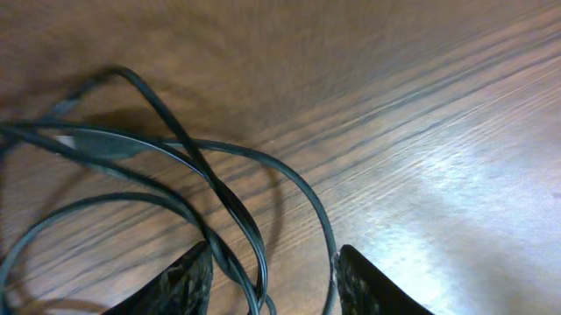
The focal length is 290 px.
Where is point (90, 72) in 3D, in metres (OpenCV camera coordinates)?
(-0.079, -0.036, 0.117)

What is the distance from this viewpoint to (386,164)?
15.9 cm

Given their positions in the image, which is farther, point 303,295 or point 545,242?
point 545,242

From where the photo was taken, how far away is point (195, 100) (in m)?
0.129

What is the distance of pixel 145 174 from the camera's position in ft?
0.419

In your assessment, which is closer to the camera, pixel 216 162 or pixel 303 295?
pixel 216 162

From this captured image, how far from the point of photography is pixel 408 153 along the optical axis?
0.162 metres

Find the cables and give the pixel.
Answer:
(223, 189)

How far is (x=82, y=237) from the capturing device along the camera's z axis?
12.5 cm

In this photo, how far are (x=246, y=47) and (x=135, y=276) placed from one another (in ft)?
0.390

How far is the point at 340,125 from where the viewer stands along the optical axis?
0.489 feet

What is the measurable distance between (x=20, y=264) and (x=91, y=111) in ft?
0.236

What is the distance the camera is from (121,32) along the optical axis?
0.118m

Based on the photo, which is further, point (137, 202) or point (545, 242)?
point (545, 242)

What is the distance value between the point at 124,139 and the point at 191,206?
4.2 cm

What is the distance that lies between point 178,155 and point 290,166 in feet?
0.178

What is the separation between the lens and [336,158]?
0.151 meters

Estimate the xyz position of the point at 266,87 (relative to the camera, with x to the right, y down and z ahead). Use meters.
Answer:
(-0.007, -0.034, 0.136)
